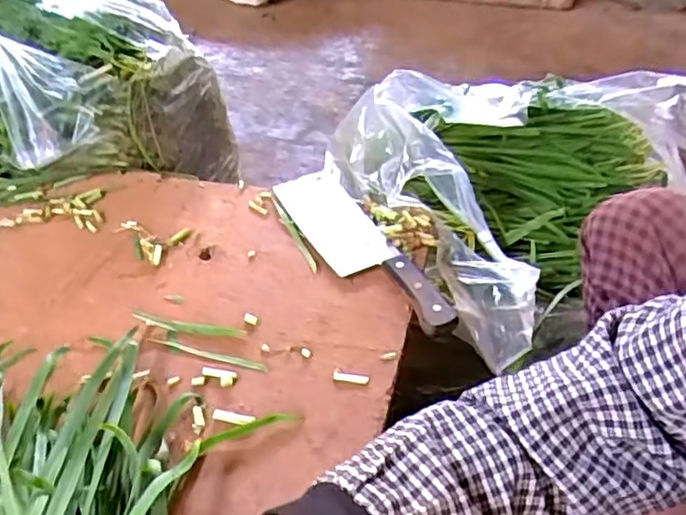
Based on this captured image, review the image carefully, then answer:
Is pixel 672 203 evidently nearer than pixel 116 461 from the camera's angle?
No

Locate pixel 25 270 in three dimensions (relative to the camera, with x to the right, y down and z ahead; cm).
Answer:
(-31.9, 1.3, 64.4)

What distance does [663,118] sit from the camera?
0.840 m

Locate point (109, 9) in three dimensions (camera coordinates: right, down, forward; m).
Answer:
(-0.312, -0.332, 0.858)

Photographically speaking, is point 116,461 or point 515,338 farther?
point 515,338

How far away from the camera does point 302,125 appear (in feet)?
5.478

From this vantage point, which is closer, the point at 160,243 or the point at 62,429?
the point at 62,429

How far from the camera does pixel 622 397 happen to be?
32.7 cm

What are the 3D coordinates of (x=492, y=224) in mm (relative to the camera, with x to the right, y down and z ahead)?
(187, -41, 803)

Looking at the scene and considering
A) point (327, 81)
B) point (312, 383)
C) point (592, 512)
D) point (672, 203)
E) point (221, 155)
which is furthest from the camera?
point (327, 81)

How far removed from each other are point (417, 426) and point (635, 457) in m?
0.124

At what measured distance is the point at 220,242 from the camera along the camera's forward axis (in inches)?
26.23

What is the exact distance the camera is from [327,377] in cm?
52.6

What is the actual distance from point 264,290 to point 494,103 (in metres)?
0.439

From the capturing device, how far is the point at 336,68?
6.621 ft

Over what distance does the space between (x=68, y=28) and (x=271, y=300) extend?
0.509m

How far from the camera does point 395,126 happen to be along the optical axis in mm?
730

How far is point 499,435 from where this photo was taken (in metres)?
0.339

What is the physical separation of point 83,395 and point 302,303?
0.657 ft

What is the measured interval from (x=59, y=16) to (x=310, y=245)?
504 mm

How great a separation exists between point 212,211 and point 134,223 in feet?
0.278

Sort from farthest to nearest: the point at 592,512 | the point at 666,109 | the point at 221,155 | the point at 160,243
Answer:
1. the point at 221,155
2. the point at 666,109
3. the point at 160,243
4. the point at 592,512

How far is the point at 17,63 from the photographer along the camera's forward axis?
78.2 centimetres
